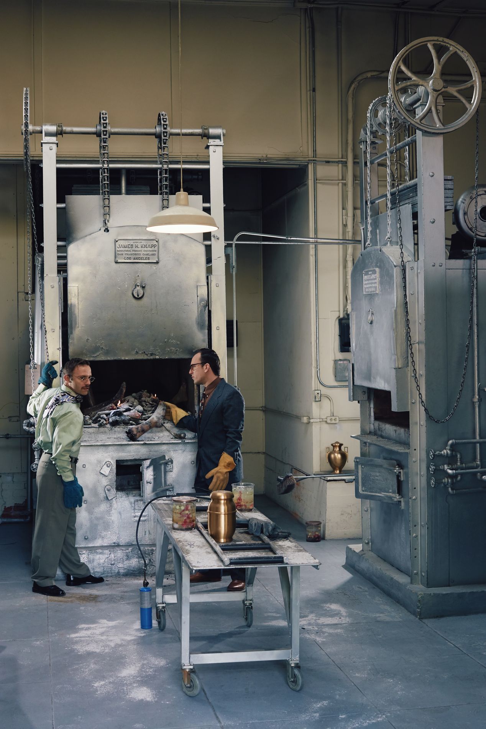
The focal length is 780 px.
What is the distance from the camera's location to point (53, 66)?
21.9 ft

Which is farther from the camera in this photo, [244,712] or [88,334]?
[88,334]

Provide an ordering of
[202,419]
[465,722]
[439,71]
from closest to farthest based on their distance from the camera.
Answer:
[465,722] < [439,71] < [202,419]

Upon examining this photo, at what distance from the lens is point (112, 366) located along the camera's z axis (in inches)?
294

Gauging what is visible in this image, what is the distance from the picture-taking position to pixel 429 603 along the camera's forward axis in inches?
185

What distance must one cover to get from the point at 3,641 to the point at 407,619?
238cm

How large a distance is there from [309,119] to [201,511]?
160 inches

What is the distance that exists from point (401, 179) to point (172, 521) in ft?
14.4

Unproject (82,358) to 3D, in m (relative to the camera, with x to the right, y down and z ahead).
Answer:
(-1.20, -0.05, 5.80)

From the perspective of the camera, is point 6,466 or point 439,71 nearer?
point 439,71

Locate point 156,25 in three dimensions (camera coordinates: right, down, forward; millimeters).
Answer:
(-760, -2977, 6816)

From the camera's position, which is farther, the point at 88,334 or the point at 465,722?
the point at 88,334

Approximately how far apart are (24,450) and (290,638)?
4712 mm

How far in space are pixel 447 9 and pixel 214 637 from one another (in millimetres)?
5762

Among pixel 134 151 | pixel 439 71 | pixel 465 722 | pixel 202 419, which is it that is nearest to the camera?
pixel 465 722

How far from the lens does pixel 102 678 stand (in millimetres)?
3871

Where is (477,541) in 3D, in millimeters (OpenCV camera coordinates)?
(1472, 1112, 4863)

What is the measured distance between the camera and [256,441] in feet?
28.6

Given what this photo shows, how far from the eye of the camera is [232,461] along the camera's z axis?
485cm

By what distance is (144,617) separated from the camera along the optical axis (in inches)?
179

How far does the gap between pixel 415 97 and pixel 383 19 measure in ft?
8.84

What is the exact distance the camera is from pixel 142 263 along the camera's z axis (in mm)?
5887

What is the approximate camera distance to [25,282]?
309 inches
